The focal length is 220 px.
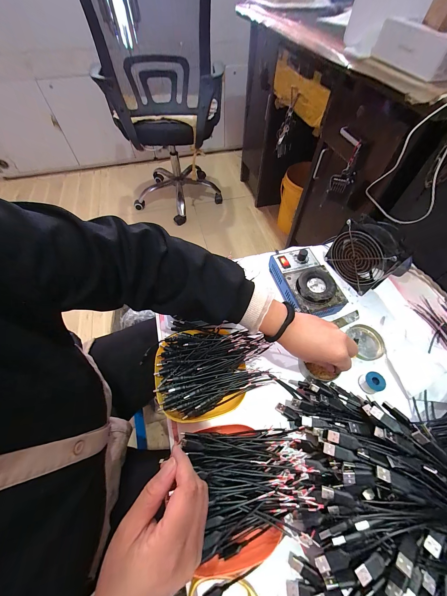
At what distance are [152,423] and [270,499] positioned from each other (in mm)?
634

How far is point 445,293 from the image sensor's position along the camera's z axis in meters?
0.473

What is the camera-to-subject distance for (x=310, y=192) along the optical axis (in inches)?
35.53

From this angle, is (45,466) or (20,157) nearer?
(45,466)

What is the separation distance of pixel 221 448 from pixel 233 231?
3.954 feet

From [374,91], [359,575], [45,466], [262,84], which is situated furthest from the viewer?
[262,84]

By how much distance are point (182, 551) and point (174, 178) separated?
4.955 ft

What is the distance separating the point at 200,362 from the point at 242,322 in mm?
97

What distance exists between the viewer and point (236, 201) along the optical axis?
1.485 metres

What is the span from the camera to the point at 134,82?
0.844m

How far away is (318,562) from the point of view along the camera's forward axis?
0.241 meters

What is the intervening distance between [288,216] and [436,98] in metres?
0.876

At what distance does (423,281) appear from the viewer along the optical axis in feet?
1.638

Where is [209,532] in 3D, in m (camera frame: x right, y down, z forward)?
(-0.016, 0.262, 0.251)

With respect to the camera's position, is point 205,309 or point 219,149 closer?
point 205,309

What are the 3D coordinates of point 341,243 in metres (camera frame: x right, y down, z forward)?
(0.243, -0.113, 0.463)

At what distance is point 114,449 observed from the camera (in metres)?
0.360

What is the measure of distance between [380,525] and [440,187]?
1.865 feet

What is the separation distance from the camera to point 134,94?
873 millimetres

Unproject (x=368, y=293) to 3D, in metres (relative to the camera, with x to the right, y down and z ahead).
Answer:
(0.305, -0.009, 0.471)

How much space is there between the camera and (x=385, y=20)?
44.6cm

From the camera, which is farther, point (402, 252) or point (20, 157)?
point (20, 157)

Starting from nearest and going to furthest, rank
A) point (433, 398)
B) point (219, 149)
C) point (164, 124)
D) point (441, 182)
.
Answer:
point (433, 398) → point (441, 182) → point (164, 124) → point (219, 149)
